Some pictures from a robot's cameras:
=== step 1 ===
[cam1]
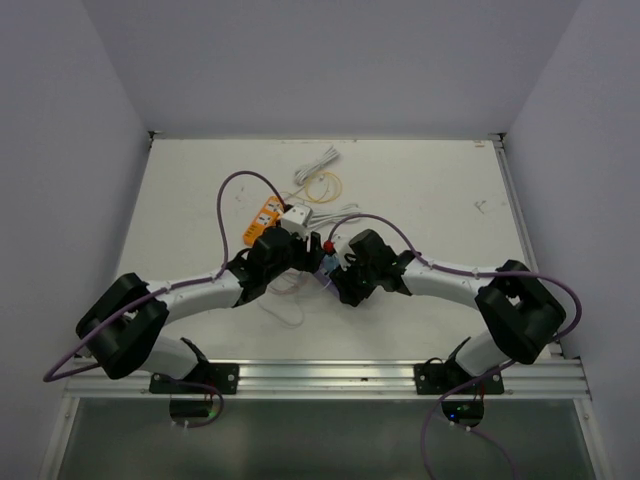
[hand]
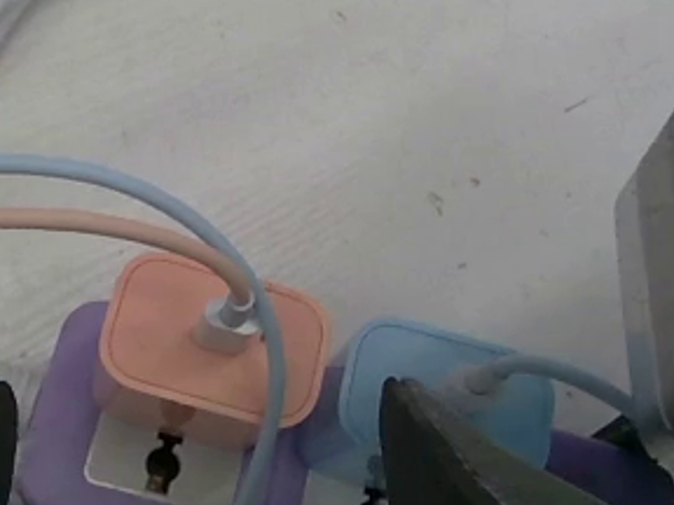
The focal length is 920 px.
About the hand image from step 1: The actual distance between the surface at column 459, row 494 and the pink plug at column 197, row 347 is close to eight centimetres.
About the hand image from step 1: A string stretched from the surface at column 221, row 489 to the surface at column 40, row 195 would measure nine centimetres.
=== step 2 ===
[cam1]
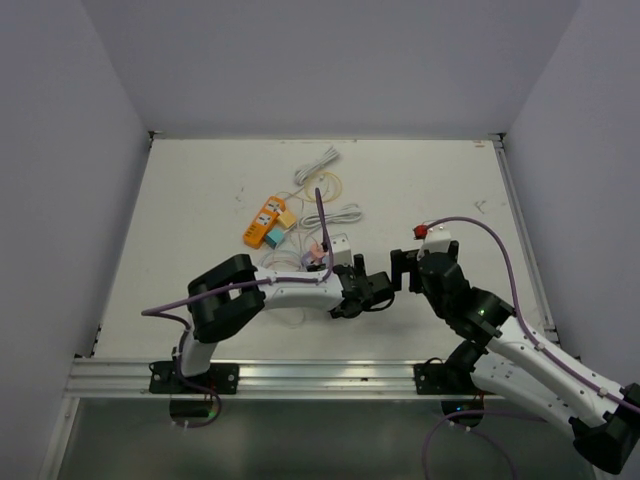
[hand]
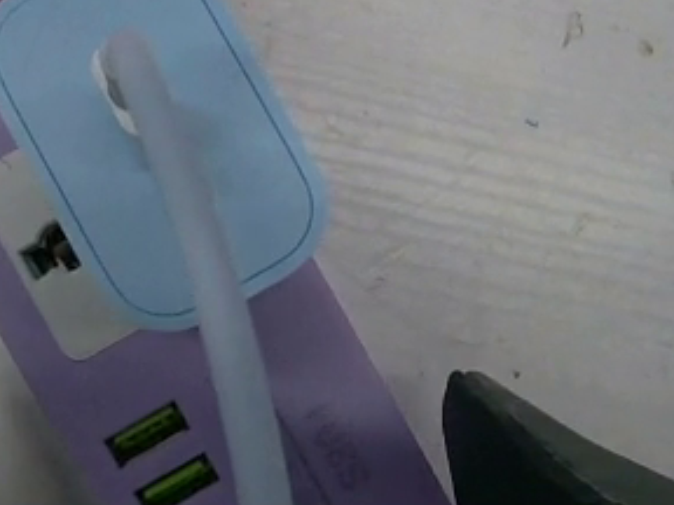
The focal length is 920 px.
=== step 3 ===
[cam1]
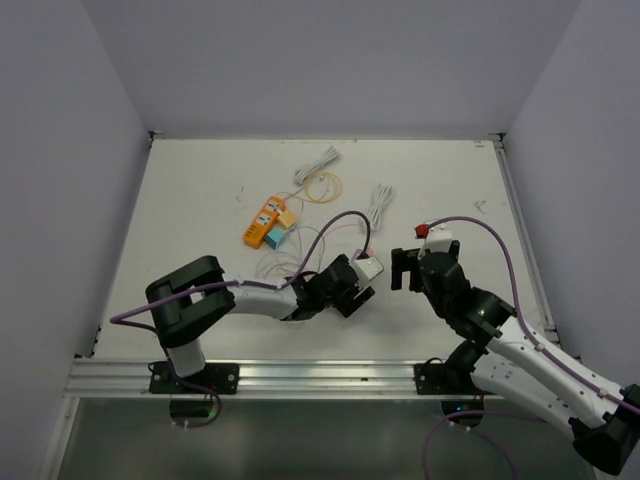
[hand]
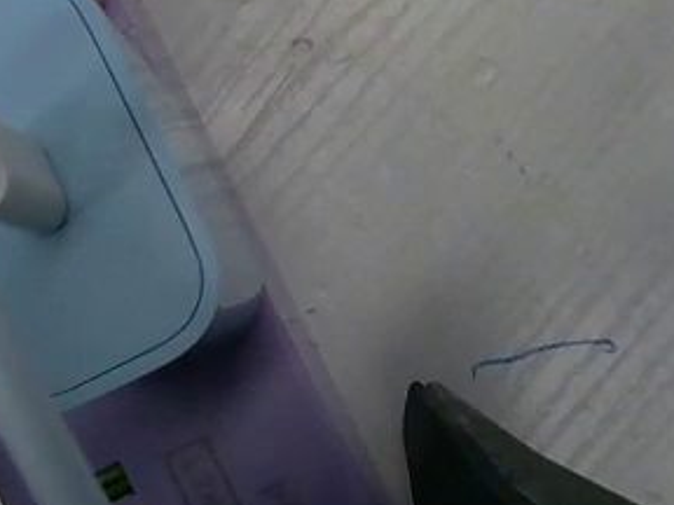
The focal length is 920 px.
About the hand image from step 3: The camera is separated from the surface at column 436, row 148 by sixteen centimetres.
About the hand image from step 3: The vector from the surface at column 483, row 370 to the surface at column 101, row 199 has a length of nine centimetres.
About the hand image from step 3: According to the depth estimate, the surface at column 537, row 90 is sixteen centimetres from the camera.
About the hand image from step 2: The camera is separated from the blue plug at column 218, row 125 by ten centimetres.
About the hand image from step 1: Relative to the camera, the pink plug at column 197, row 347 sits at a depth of seventeen centimetres.
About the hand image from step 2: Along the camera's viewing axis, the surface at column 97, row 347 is fourteen centimetres out.
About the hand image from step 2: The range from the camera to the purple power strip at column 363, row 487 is fourteen centimetres.
